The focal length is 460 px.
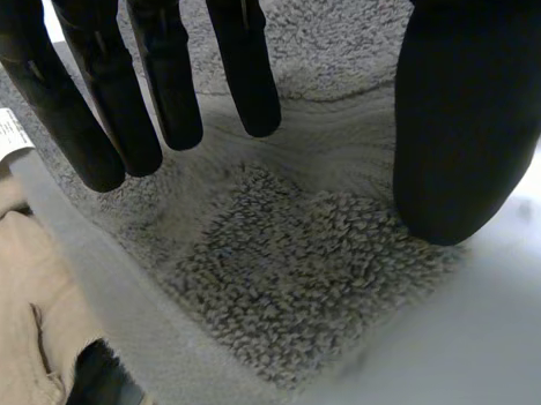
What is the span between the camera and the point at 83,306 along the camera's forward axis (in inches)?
5.90

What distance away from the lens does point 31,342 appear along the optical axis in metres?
0.150

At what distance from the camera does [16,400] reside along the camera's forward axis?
0.457 feet

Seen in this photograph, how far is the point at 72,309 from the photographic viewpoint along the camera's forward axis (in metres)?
0.151

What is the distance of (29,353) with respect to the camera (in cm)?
14.7

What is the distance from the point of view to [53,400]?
0.134m

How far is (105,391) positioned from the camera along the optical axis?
0.142 m

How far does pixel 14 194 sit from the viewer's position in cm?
21.7

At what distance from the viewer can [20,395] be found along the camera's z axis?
0.140 metres
